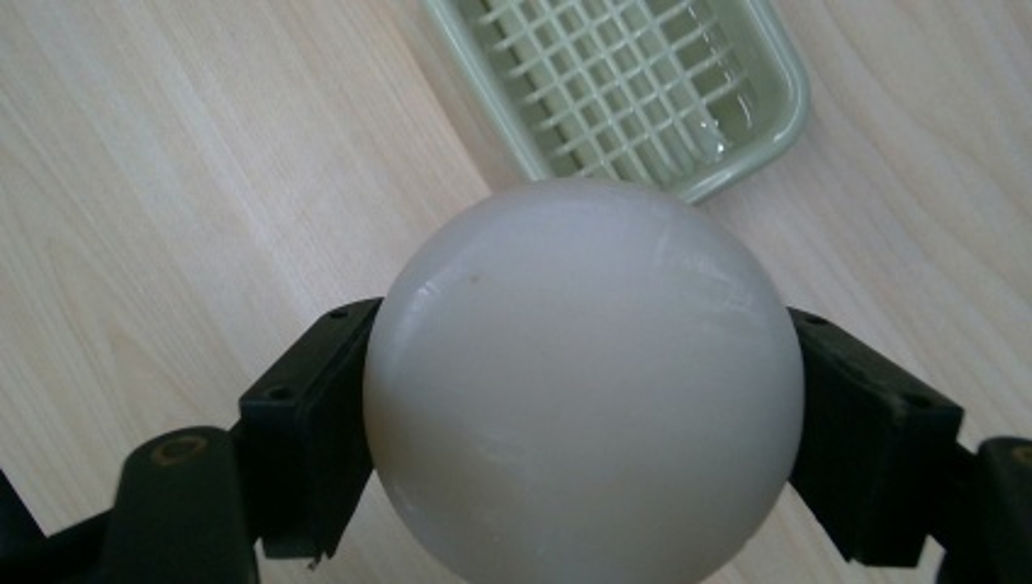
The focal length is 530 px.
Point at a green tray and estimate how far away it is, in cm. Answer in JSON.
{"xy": [634, 83], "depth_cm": 17.4}
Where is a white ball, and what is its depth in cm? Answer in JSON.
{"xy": [580, 388], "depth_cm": 7.1}
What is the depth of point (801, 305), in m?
0.187
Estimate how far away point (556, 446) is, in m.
0.073
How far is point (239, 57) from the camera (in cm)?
19.0
